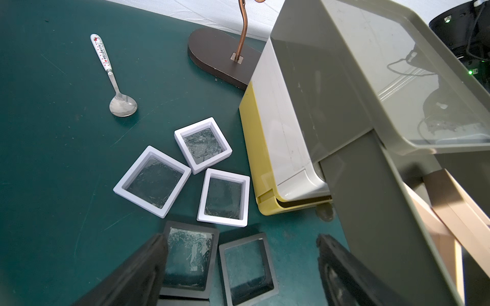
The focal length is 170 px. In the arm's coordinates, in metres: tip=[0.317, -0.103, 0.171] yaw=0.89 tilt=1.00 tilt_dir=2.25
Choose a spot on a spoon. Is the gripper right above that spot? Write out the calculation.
Spoon: pixel (108, 69)
Going straight down, the gripper lands at: (207, 248)
Gap right in the picture ≈ -0.185 m
Gap up in the picture ≈ 0.241 m
Picture right, in the arm's axes = (cos(yaw), sin(yaw)) = (cos(0.89), sin(0.89)) = (0.629, 0.777)
Picture up, in the arm's axes = (-sin(yaw), cos(yaw)) = (-0.777, 0.629)
Move = gap right × picture right + gap up × picture up = -0.185 × (0.629, 0.777) + 0.241 × (-0.777, 0.629) = (-0.304, 0.008) m
New position = tip + move = (0.317, -0.103) + (-0.304, 0.008) = (0.013, -0.095) m
Distance to move = √((-0.304)² + 0.008²) = 0.304 m
Lined up (within 0.02 m)? 0.304 ≥ 0.02, so no
